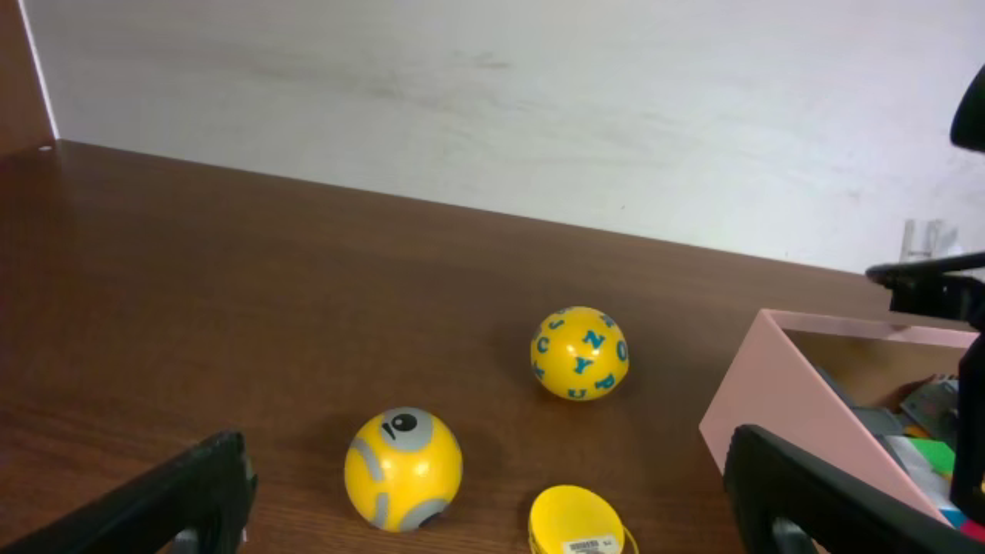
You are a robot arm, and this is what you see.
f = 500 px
Question: The lettered ball seen at x=579, y=351: how wide?
Answer: about 63 millimetres

Question: The yellow ball seen at x=405, y=453: how wide?
Answer: about 55 millimetres

Question: Where along the depth axis is the lettered ball seen at x=579, y=351, counting from the camera?
Answer: about 319 millimetres

Question: What depth would a depth sensor at the camera report for the yellow ball seen at x=405, y=453?
Answer: about 228 millimetres

